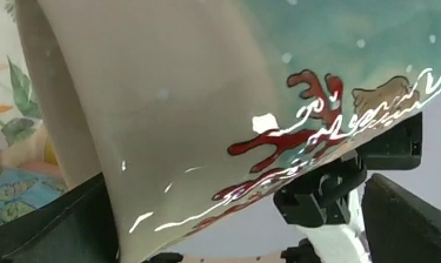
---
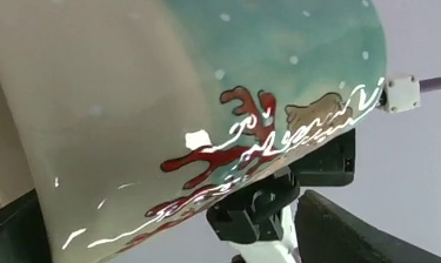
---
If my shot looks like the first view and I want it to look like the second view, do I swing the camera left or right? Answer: right
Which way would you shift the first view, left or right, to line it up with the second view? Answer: left
